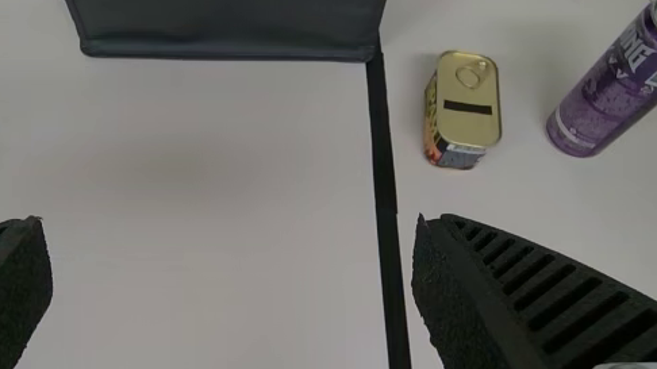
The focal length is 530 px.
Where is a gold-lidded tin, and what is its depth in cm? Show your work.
Location: (463, 95)
Opposite edges: (463, 53), (463, 168)
Size in pixels = 168 - 53 = 115 px
Real size ~ 10.6 cm
Distance = focal length * real size / size in pixels = 530 * 10.6 / 115 = 48.9 cm
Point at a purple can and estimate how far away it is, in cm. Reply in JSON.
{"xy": [654, 56], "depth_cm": 37.4}
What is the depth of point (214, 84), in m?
0.523
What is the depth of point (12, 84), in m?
0.522
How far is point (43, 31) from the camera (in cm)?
55.0
